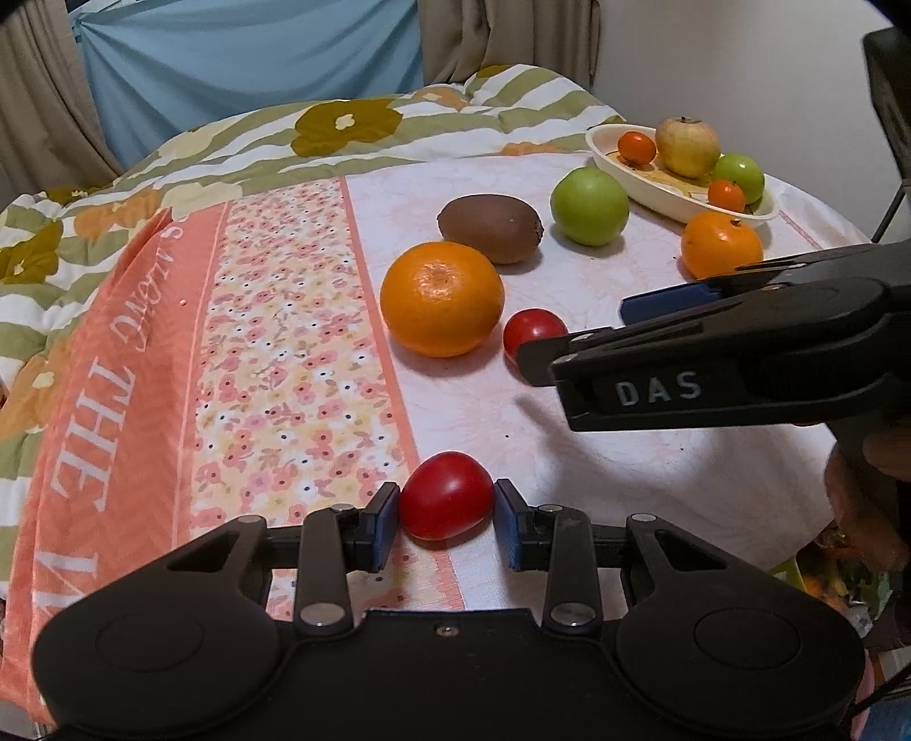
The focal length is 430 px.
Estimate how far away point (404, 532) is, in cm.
15.7
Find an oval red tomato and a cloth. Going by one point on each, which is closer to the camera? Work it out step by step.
Oval red tomato: at (445, 494), depth ≈ 13.9 cm
Cloth: at (627, 472), depth ≈ 17.0 cm
Comparison: 13.9 < 17.0
Closer to the camera: oval red tomato
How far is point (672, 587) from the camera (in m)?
0.063
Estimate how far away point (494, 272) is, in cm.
19.6
